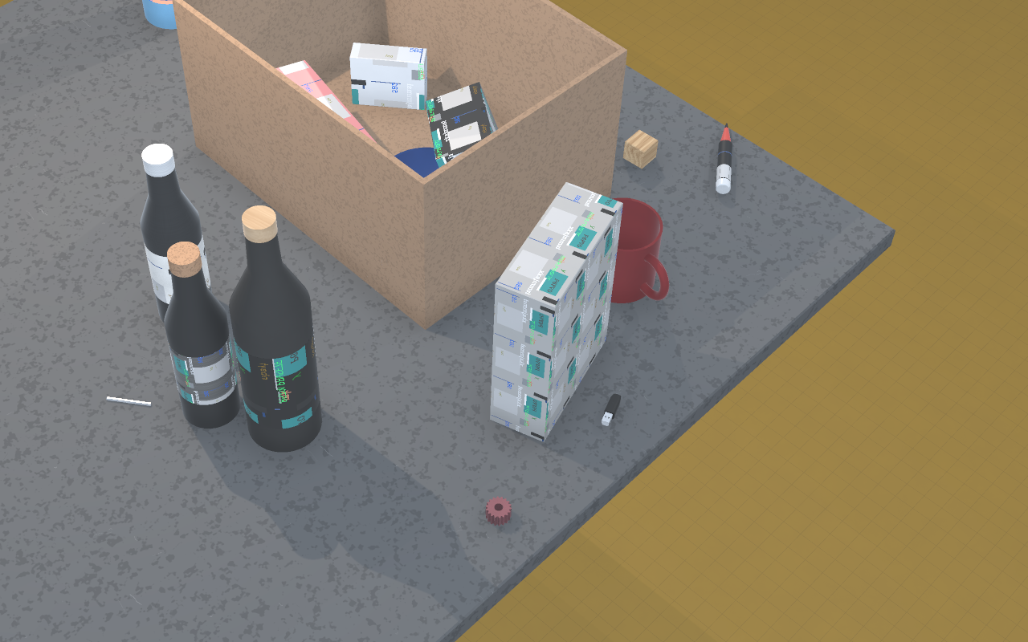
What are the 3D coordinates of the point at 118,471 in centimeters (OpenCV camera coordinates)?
(-39.5, 15.1, 154.9)

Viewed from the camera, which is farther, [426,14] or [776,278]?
[426,14]

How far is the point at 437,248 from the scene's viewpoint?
5.264ft

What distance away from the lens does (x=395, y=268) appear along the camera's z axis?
165.6 cm

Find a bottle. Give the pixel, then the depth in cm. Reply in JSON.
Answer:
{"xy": [199, 343], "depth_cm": 148.6}

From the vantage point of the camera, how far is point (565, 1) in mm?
3058

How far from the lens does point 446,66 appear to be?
6.296 ft

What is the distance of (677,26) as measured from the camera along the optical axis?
9.906 ft

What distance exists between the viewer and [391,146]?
1.87 metres

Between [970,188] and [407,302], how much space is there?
143.2 centimetres

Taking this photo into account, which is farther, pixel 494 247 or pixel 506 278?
pixel 494 247

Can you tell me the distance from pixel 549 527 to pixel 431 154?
515mm

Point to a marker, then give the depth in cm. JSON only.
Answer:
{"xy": [724, 163], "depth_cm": 184.7}

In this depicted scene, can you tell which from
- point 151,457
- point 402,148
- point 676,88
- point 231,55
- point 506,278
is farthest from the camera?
point 676,88

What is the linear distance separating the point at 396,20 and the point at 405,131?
159 mm

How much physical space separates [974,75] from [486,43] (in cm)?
145.2

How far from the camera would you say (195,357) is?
59.05 inches

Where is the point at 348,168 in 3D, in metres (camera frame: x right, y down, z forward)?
(-0.171, -0.159, 1.609)

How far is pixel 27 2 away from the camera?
6.643ft
